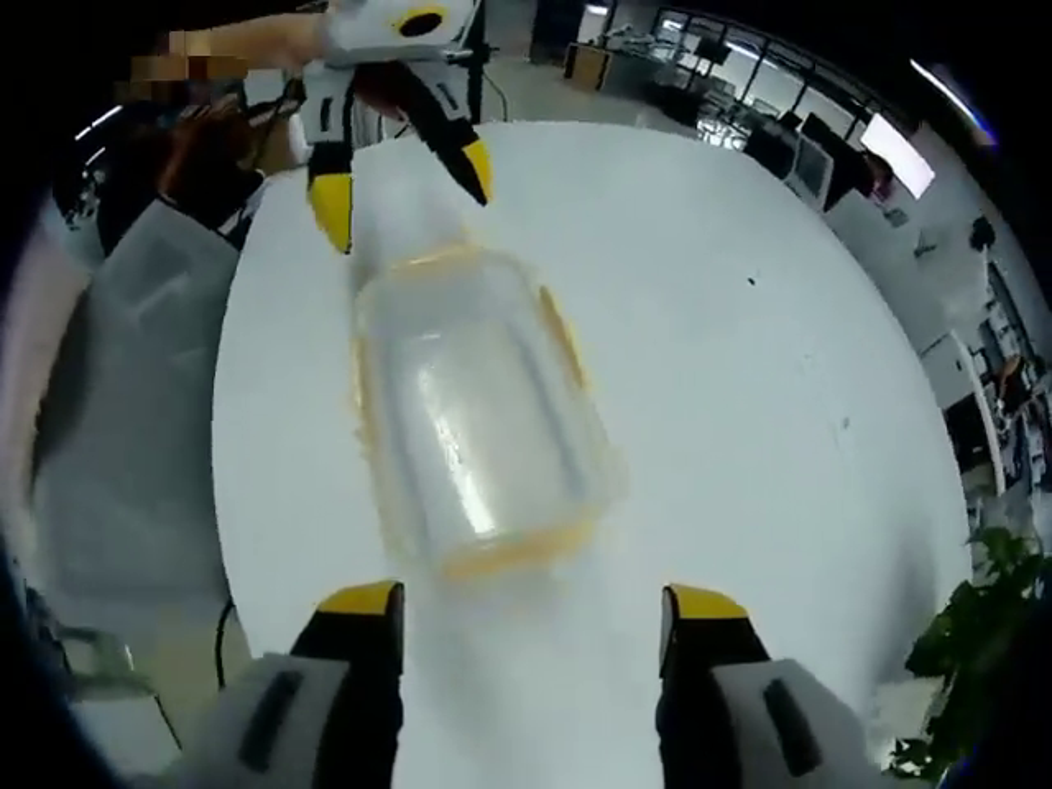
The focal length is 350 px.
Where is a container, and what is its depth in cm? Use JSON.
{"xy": [487, 451], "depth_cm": 22.6}
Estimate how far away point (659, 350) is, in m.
0.273
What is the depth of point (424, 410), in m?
0.233
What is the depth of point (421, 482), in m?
0.214
